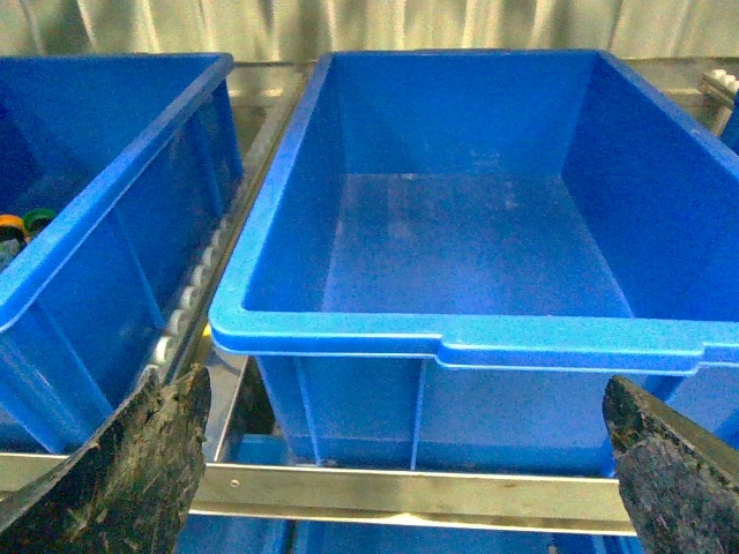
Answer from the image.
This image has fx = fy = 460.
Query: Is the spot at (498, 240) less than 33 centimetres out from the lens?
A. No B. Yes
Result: A.
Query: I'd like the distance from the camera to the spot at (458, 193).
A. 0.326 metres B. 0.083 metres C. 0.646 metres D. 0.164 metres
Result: C.
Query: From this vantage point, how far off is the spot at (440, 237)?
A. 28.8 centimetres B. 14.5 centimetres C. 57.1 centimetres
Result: C.
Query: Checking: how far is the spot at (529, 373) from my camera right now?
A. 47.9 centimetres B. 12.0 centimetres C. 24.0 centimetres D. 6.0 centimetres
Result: C.
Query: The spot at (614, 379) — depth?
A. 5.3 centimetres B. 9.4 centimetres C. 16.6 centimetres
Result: B.
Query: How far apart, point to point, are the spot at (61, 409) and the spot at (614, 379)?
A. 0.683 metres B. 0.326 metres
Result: B.
